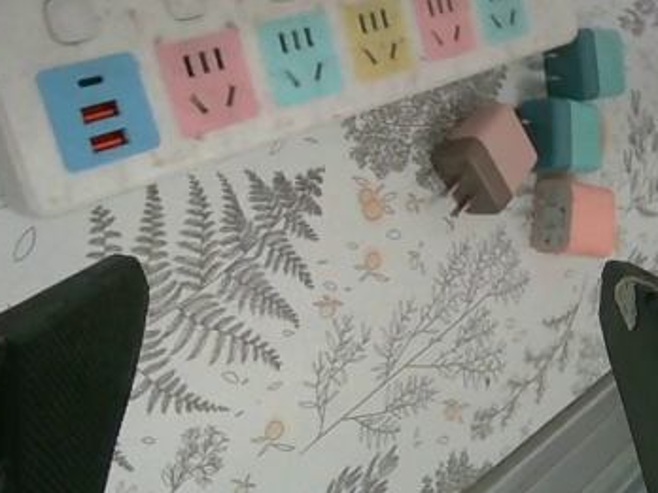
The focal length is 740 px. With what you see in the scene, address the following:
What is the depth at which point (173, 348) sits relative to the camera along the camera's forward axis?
29.9 centimetres

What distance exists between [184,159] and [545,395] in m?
0.275

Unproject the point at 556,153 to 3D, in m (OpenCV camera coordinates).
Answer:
(0.125, -0.051, 0.397)

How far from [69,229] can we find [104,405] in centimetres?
15.4

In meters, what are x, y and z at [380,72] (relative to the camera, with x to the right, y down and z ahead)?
(0.023, -0.075, 0.314)

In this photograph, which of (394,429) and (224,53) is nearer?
(224,53)

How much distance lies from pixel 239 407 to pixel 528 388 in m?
0.188

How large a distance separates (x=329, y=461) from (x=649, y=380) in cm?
24.3

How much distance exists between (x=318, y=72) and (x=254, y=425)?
15.1 centimetres

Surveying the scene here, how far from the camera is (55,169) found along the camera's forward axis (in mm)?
238

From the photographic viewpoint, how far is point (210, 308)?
1.007ft

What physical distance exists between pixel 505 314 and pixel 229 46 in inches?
8.90

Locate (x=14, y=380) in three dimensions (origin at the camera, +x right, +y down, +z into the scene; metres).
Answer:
(-0.041, 0.017, 0.100)

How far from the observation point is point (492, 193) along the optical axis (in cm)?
36.5

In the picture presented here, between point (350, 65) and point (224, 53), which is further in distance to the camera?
point (350, 65)

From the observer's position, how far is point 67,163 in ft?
0.788

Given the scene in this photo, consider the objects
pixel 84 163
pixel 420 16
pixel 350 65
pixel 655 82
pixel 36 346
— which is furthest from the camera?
pixel 655 82

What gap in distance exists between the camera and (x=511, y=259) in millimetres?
414

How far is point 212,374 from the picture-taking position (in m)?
0.309

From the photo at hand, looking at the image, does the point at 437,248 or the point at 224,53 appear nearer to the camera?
the point at 224,53

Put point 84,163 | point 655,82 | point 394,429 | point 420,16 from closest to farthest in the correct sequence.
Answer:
point 84,163
point 420,16
point 394,429
point 655,82

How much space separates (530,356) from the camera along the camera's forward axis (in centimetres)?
42.7

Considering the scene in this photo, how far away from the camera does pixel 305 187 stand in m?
0.331
